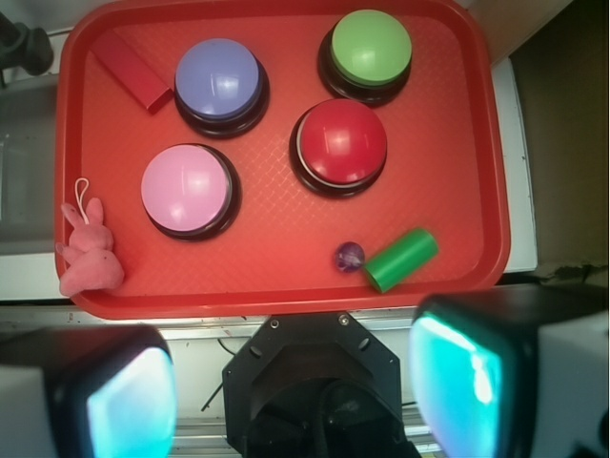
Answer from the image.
Q: How far from the camera would you say the red block at (132, 72) is? A rough figure will do.
A: 11 inches
Q: What's the depth to the green button at (372, 47)? A rough figure will do.
A: 10 inches
Q: What depth would a depth sensor at the camera report for the red tray at (286, 302)? A rough figure will do.
A: 11 inches
